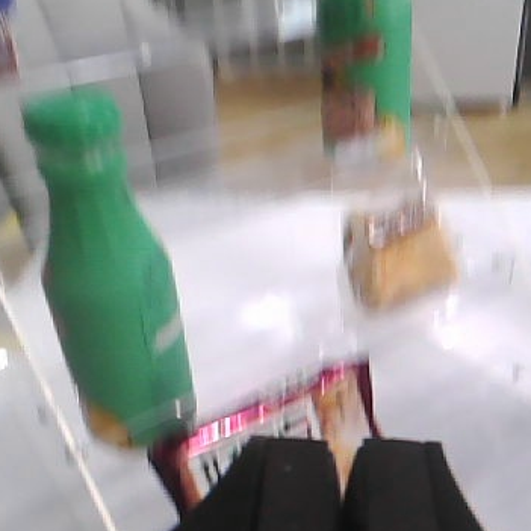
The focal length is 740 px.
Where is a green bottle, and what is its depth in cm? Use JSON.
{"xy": [108, 274], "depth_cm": 36.5}
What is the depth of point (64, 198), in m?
0.348
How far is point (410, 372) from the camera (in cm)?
64.8
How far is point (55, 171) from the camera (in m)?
0.340
